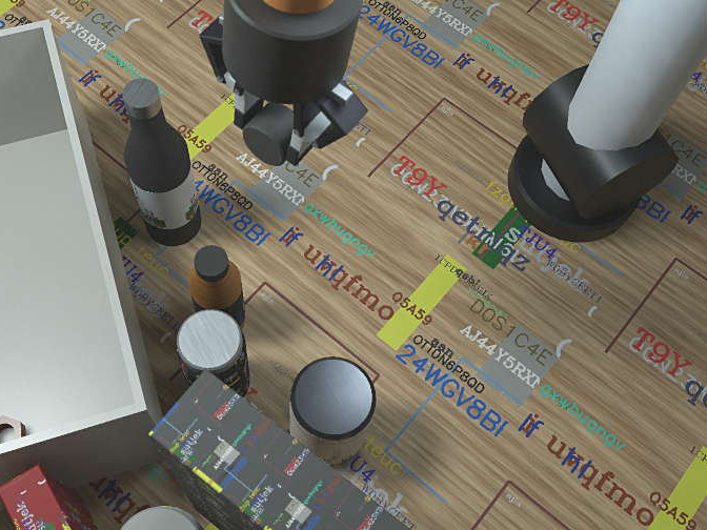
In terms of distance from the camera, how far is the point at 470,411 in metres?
0.847

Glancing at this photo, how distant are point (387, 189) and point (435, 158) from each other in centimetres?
6.9

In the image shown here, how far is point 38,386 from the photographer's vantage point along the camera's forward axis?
0.822 metres

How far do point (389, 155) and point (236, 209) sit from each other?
0.607ft

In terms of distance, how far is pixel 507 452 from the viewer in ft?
2.733

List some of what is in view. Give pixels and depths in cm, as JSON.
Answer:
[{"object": "bottle", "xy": [159, 168], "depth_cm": 76.4}, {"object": "cylinder", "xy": [269, 134], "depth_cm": 57.9}]

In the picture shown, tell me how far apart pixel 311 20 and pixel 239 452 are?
0.849 ft

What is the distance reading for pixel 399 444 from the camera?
82.8cm

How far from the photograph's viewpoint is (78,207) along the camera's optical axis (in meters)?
0.906

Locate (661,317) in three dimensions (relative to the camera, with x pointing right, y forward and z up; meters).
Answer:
(0.319, 0.905, -0.054)

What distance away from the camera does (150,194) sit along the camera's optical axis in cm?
79.6

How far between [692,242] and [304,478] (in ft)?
1.982

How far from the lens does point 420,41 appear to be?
1035mm

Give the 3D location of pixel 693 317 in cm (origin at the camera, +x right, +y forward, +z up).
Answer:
(35.4, 90.8, -5.4)

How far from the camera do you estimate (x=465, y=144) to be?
977 millimetres
